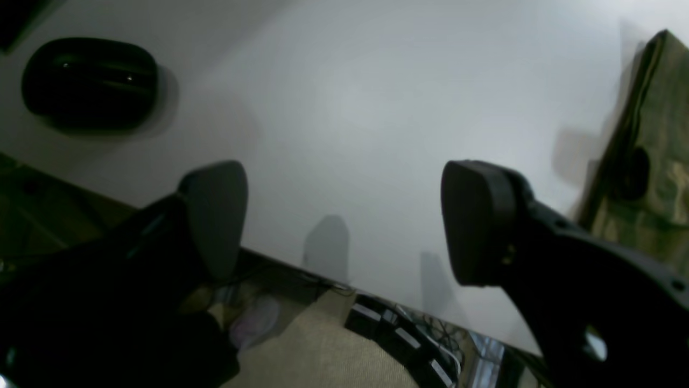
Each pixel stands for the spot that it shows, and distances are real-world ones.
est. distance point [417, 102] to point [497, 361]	0.935 m
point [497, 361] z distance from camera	0.866 m
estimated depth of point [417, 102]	0.228 m
